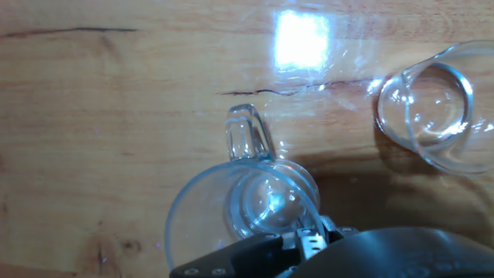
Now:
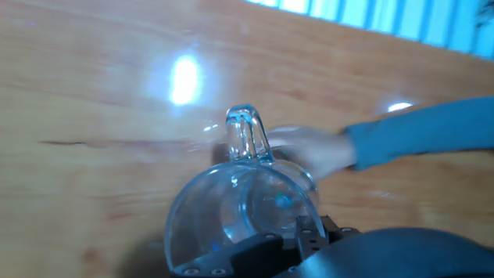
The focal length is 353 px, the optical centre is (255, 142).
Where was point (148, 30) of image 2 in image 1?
out of view
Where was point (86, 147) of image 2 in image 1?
[271, 95]
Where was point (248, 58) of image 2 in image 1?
out of view
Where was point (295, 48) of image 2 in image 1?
out of view
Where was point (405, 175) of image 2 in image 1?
out of view
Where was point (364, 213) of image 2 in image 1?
out of view
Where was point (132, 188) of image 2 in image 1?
[331, 144]
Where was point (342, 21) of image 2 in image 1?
out of view
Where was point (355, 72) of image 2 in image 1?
out of view
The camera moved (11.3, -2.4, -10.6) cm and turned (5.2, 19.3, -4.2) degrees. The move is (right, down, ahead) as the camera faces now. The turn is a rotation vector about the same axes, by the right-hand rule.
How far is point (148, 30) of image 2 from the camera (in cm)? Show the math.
Match in image 1: out of view, so can't triangulate
Estimated depth ≈ 45.3 cm
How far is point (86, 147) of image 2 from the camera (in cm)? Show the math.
Match in image 1: (271, 95)
Lens distortion: small
With the camera's turn undone = (271, 95) rotated by (-5.2, -19.3, 4.2) degrees = (152, 123)
Shift in x = 152 - 86 = 66 px
Pixels from centre = 152 - 255 = -103 px
Depth = (focal length × move right - pixels from centre × move ahead) / shift = (353 × 11.3 - (-103) × (-10.6)) / 66 = (3988.9 - 1091.8) / 66 = 2897.1 / 66 = 43.9 cm
